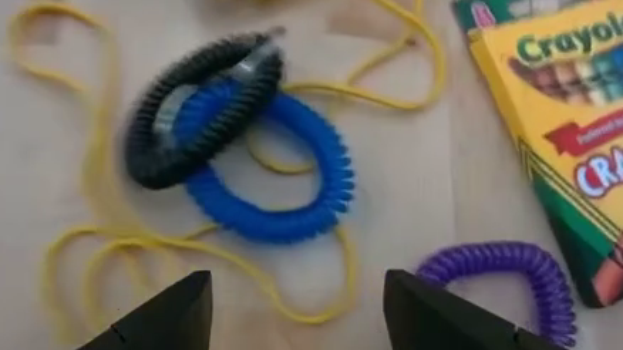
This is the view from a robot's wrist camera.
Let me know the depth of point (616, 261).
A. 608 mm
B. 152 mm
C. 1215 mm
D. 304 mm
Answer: B. 152 mm
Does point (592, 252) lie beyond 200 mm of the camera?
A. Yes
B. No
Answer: B. No
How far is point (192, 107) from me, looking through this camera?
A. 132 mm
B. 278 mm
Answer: A. 132 mm
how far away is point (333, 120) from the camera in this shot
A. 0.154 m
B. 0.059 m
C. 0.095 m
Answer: A. 0.154 m
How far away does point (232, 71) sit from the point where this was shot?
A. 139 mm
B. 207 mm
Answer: A. 139 mm
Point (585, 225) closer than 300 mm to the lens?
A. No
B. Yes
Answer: B. Yes
